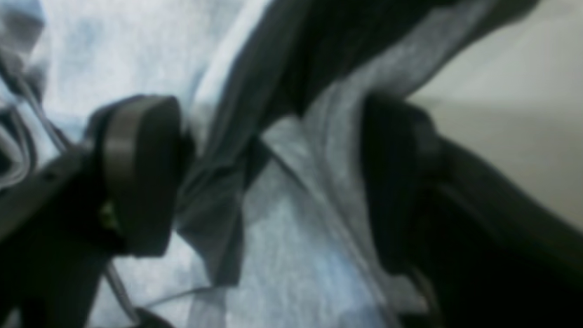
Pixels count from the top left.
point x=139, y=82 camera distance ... 12.4 centimeters
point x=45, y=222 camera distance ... 6.5 centimeters
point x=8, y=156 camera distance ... 18.3 centimeters
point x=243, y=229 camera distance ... 11.7 centimeters
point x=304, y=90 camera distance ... 10.7 centimeters
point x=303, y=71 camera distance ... 10.6 centimeters
